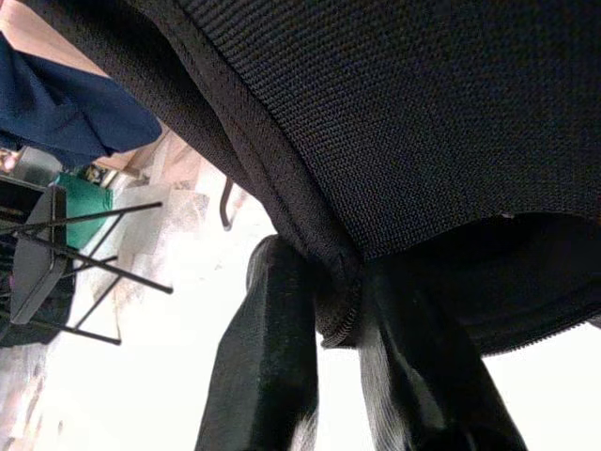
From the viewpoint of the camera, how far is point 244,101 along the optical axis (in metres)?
0.07

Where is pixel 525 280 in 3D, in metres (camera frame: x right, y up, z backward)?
(0.056, -0.015, -0.096)

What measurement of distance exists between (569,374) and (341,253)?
621mm

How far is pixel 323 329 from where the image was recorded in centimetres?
8.6

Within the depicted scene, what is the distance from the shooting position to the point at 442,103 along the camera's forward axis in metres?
0.07

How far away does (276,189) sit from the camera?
0.272 feet

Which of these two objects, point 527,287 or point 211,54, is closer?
point 211,54

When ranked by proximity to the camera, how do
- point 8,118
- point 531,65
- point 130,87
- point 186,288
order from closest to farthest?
1. point 531,65
2. point 130,87
3. point 8,118
4. point 186,288

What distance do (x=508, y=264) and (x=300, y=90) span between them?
0.07 m

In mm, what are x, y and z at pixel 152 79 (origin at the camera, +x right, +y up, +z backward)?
(-33, 31, -82)

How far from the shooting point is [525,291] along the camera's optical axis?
96 millimetres

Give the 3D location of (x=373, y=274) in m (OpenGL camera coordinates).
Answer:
(0.014, -0.010, -0.076)

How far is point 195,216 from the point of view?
1262 millimetres

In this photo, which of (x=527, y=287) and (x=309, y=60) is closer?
(x=309, y=60)

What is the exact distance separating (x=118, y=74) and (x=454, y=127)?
71 mm

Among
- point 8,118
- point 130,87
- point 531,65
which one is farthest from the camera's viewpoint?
point 8,118

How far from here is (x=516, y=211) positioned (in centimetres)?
7.9

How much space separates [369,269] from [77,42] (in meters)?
0.08

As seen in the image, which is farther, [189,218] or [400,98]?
[189,218]

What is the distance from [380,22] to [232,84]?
2.9cm

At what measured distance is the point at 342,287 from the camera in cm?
8.1

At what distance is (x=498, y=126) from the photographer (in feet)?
0.22

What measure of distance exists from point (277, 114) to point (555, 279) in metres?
0.08
